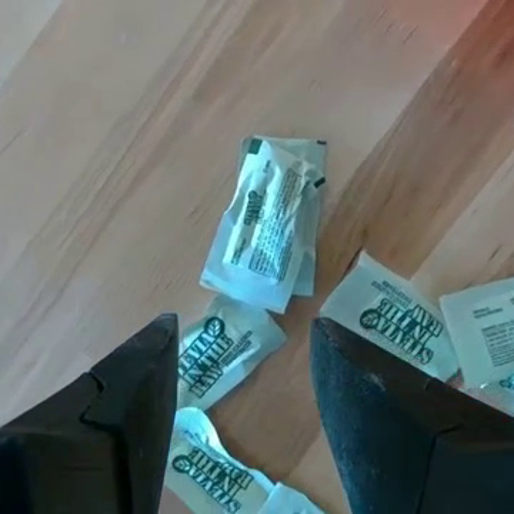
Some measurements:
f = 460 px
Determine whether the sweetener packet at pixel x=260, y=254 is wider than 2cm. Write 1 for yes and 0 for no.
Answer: 1
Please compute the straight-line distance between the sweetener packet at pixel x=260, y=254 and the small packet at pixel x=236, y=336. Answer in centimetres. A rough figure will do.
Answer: Around 3cm.
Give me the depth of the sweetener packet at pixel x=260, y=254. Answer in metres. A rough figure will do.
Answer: Around 0.18m.
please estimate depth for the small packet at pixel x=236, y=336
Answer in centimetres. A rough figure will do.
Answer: Around 19cm.
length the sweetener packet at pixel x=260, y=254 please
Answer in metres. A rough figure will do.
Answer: Around 0.07m.
